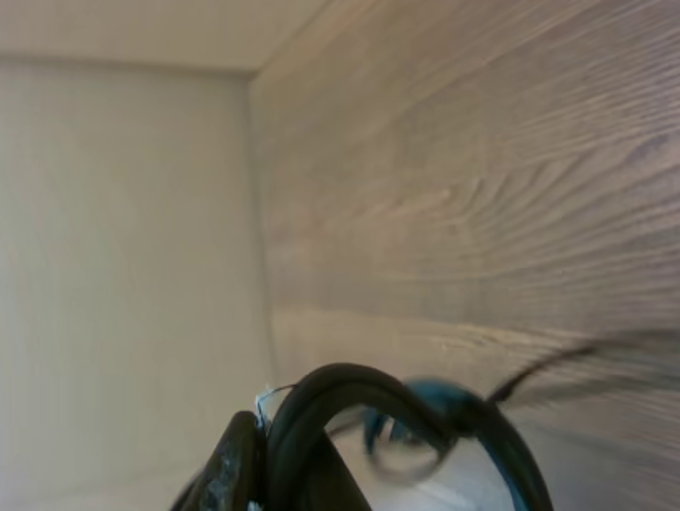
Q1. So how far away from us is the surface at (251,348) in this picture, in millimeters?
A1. Around 896 mm.

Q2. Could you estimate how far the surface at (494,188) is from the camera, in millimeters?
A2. Around 444 mm.

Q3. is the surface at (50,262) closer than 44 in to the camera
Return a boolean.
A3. True

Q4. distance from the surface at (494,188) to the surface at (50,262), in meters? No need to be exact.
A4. Around 0.63 m.

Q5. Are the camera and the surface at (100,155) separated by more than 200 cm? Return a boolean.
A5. False

